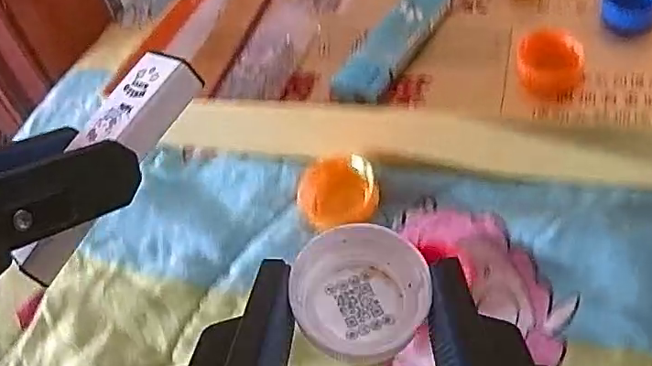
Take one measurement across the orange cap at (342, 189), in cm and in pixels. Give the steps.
Actual size ≈ 3.3 cm
Opposite edges: (296, 198), (378, 183)
Size in pixels = √((378 - 296)² + (198 - 183)²) = 83 px
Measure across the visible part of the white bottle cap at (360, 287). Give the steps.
Actual size ≈ 2.9 cm
Opposite edges: (354, 362), (366, 223)
Size in pixels = √((366 - 354)² + (362 - 223)²) = 140 px
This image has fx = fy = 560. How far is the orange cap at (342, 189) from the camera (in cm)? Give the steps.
Depth = focal length × actual size / size in pixels = 560 × 3.3 / 83 = 22.3 cm
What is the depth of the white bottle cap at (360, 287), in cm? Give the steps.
Depth = focal length × actual size / size in pixels = 560 × 2.9 / 140 = 11.6 cm
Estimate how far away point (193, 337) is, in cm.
19.2
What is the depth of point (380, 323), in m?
0.11
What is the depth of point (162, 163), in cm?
26.1
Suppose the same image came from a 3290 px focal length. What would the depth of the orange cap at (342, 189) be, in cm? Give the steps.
Depth = focal length × actual size / size in pixels = 3290 × 3.3 / 83 = 130.8 cm
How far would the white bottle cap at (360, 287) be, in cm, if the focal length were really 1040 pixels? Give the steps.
Depth = focal length × actual size / size in pixels = 1040 × 2.9 / 140 = 21.5 cm
